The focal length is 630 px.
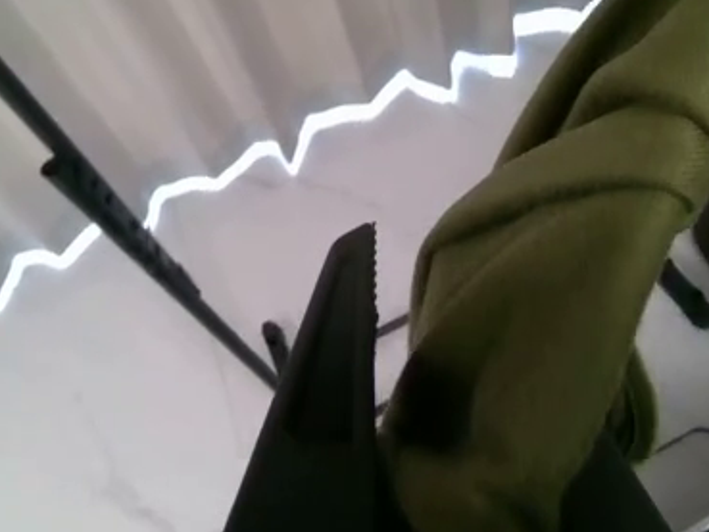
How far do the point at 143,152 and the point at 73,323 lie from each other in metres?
0.427

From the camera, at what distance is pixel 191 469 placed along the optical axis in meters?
1.185

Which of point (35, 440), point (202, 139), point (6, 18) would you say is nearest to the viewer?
point (6, 18)

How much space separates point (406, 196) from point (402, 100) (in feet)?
0.977

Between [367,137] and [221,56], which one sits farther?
[367,137]

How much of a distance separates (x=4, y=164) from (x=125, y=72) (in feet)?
1.089

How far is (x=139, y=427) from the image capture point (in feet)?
4.112

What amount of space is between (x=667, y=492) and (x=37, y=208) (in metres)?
1.373

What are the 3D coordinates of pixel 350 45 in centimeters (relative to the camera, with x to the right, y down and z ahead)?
(-0.9, -50.4, 141.8)

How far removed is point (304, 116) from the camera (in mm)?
1532

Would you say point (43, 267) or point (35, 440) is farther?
point (43, 267)

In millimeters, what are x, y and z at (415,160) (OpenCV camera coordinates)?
(142, -245, 1443)

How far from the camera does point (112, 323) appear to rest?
1400 mm

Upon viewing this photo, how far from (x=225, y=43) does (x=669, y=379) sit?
106.3 cm

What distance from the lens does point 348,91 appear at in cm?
152.4

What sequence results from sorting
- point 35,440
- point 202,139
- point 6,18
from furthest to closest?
point 202,139, point 35,440, point 6,18

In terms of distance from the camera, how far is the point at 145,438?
1.238 meters

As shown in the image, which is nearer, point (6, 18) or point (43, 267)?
point (6, 18)

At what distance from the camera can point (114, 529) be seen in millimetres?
1154

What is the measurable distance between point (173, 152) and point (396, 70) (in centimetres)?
57.8

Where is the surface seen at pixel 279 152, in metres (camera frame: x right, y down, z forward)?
(-0.182, -0.276, 1.518)

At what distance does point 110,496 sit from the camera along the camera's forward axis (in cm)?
118.8

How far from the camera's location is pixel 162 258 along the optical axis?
0.722m
